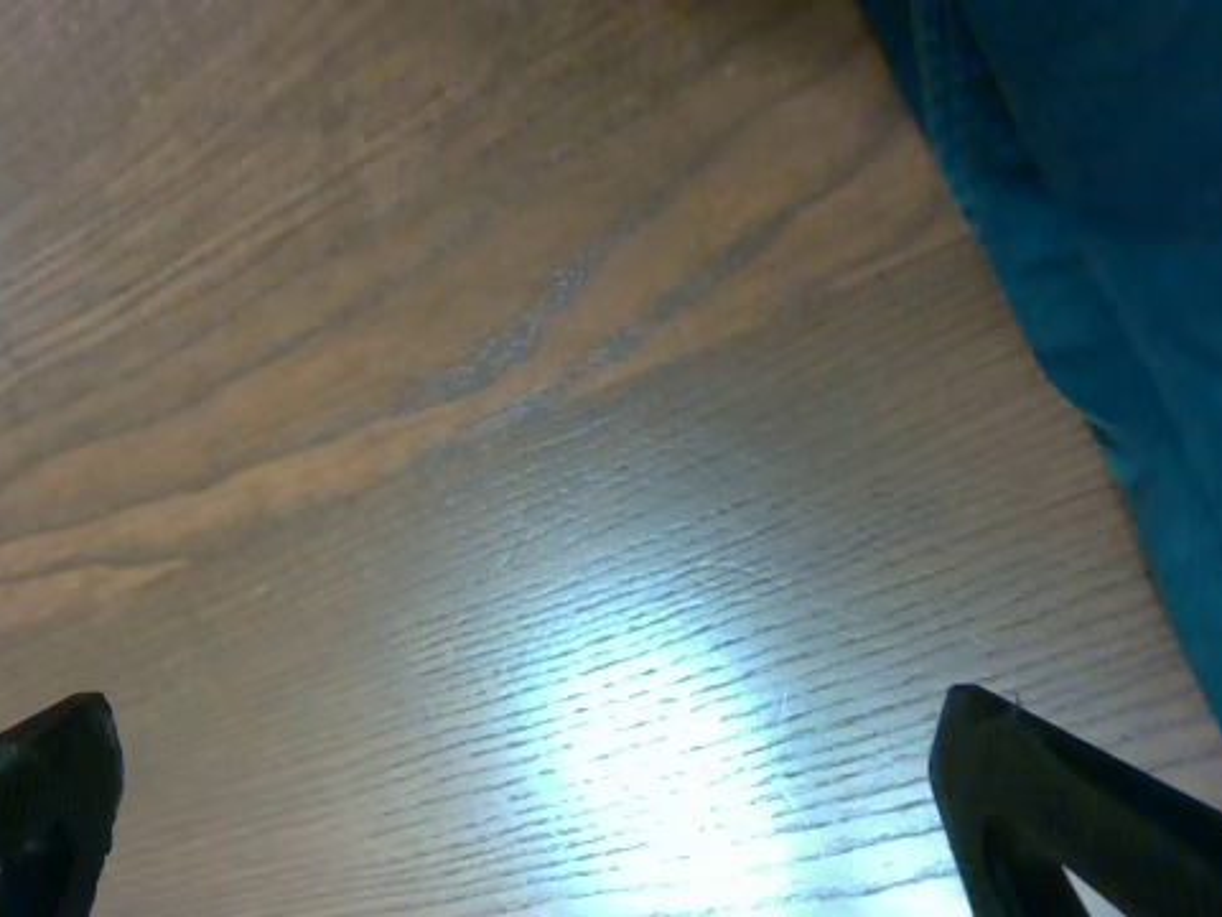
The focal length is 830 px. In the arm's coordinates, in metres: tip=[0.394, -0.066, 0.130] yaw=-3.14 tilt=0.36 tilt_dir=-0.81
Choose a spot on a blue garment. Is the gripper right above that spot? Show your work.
Blue garment: at (1129, 118)
Going straight down, the gripper lands at: (650, 498)
Offset right in the image ~ 0.099 m
Offset up in the image ~ 0.091 m
Image right, in the arm's axes = (cos(yaw), sin(yaw)) = (cos(-3.14), sin(-3.14)) = (-1.000, -0.002)
Image up, in the arm's axes = (-sin(yaw), cos(yaw)) = (0.002, -1.000)
Move = offset right * image right + offset up * image up = 0.099 * (-1.000, -0.002) + 0.091 * (0.002, -1.000) = (-0.099, -0.091) m
New position = tip + move = (0.394, -0.066) + (-0.099, -0.091) = (0.295, -0.157) m
Distance to move = sqrt((-0.099)**2 + (-0.091)**2) = 0.134 m
Lined up (within 0.02 m)? 0.134 >= 0.02, so no
